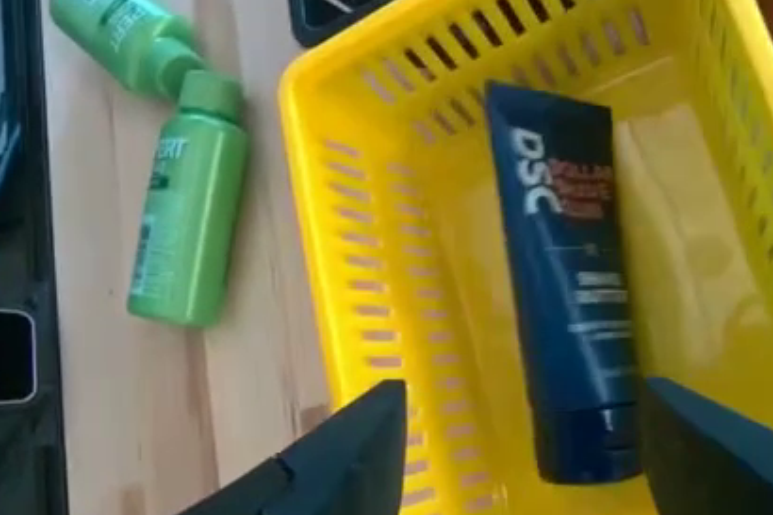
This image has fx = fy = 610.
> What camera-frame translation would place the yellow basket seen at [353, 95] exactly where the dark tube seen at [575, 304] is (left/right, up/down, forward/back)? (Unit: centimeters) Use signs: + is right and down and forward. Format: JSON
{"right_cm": 5.9, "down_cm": 5.9, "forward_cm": -2.0}
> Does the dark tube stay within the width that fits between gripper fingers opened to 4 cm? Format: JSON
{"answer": true}
